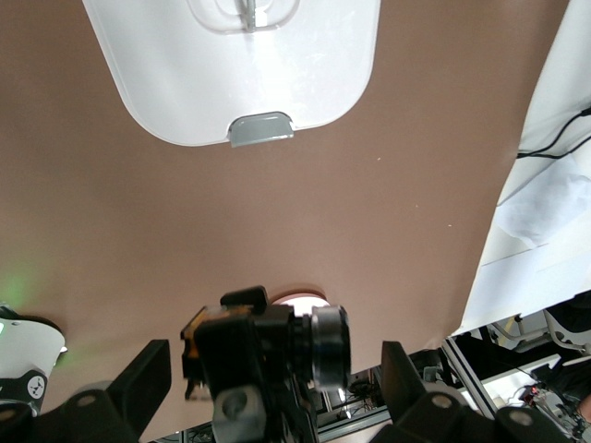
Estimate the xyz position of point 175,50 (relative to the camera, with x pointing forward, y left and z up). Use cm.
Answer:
(28.8, 9.9, 14.2)

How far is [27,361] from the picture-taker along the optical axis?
601 millimetres

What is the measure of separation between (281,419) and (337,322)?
0.194ft

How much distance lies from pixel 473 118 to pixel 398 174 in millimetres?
154

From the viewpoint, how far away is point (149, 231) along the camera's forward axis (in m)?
0.58

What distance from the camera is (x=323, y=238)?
2.309 feet

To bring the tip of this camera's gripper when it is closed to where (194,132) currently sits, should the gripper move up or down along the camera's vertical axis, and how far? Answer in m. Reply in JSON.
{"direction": "up", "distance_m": 0.150}

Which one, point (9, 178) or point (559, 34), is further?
point (559, 34)

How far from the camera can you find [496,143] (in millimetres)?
660

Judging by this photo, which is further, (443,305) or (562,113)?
(443,305)

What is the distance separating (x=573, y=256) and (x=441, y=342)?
0.47 metres

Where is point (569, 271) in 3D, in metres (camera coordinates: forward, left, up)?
(1.104, -0.844, -0.145)

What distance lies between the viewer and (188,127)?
33.2 centimetres

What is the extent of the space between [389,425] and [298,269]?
65.8 cm

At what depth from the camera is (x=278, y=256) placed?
2.301 feet

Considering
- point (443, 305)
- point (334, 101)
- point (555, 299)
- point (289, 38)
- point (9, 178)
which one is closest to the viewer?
point (289, 38)

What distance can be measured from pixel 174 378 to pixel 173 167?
58.5 centimetres

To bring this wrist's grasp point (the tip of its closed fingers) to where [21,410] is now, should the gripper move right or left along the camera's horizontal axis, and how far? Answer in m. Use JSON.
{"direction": "left", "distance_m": 0.067}

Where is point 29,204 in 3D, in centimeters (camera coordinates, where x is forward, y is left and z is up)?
(50.1, 38.1, 3.0)

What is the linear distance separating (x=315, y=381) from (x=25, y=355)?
2.083 ft

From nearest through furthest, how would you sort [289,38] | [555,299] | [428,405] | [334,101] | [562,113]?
1. [428,405]
2. [289,38]
3. [334,101]
4. [562,113]
5. [555,299]

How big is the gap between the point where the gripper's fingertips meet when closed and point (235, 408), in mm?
40

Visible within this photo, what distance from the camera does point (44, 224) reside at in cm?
52.7

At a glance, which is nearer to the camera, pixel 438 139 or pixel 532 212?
pixel 438 139

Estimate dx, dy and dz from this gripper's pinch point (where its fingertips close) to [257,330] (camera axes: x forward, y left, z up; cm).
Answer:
(2.8, 1.2, 0.6)

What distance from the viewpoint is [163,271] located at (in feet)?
2.13

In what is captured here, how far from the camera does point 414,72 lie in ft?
1.72
